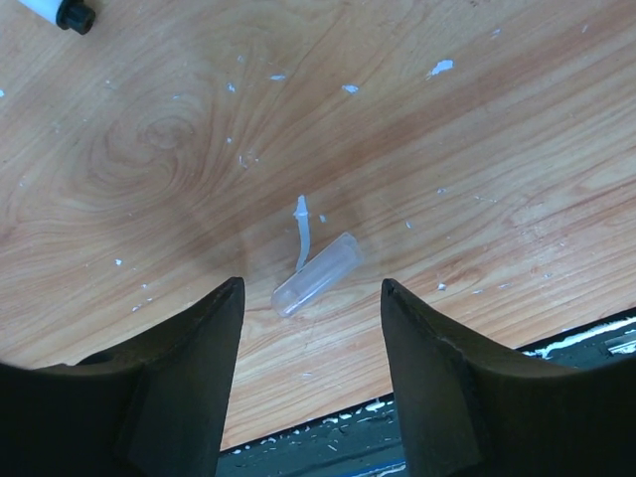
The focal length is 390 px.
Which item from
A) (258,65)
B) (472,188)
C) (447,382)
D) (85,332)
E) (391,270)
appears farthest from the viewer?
(85,332)

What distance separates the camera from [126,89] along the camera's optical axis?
4.42 inches

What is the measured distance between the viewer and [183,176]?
12.9 cm

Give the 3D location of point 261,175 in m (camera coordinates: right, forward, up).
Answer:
(-0.018, 0.129, 0.020)

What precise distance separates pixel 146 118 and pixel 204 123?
0.69 inches

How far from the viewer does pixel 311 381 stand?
197mm

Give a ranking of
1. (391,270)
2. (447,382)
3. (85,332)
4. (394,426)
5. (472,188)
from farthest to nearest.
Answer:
(394,426)
(85,332)
(391,270)
(472,188)
(447,382)

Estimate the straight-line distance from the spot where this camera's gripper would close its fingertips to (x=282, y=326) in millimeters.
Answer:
33

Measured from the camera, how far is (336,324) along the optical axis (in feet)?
0.564

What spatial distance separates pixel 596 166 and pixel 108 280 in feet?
0.605

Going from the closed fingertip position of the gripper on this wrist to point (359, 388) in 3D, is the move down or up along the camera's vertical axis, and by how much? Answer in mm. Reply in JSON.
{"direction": "down", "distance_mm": 60}

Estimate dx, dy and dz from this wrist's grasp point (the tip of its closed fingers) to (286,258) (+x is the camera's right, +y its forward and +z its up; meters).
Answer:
(-0.005, 0.001, 0.011)

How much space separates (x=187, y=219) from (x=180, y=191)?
11 mm

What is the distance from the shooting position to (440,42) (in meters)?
0.105

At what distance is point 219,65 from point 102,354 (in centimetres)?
8.0

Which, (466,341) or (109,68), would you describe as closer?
(466,341)

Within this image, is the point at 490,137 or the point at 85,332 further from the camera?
the point at 85,332

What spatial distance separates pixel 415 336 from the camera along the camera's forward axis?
0.098m

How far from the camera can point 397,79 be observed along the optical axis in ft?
0.364

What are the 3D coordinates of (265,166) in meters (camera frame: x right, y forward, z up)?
(-0.016, 0.127, 0.023)

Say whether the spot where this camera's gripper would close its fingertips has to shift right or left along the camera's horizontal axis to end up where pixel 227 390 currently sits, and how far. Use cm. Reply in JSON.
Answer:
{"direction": "left", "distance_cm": 2.1}

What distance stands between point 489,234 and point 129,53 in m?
0.132

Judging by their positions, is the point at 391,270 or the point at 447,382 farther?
the point at 391,270

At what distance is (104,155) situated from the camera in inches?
4.89

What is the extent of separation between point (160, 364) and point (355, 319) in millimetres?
110

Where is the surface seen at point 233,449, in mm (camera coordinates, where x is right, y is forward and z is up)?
(-52, 243, -135)

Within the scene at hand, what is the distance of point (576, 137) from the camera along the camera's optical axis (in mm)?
121
